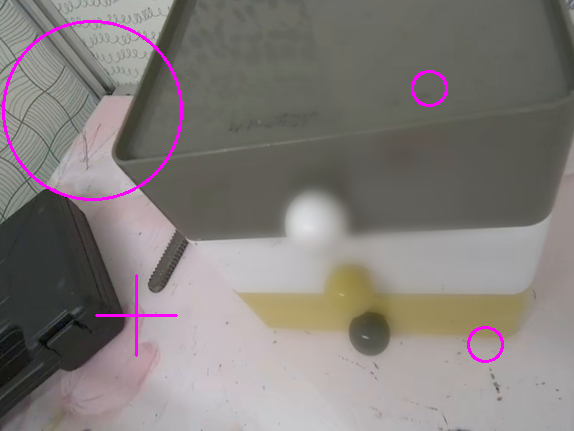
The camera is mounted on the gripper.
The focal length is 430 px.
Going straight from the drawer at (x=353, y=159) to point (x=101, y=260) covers 0.368 m.
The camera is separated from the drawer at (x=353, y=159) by 0.175 m.
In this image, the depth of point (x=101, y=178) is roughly 0.556 m.
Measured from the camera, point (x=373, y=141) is 0.165 m away.
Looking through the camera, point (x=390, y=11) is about 0.208 m away.
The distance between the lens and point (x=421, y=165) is 0.174 m.
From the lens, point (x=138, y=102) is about 0.228 m away.
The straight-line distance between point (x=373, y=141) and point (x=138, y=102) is 0.134 m.
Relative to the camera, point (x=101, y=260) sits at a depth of 0.455 m.
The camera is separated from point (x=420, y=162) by 0.172 m.
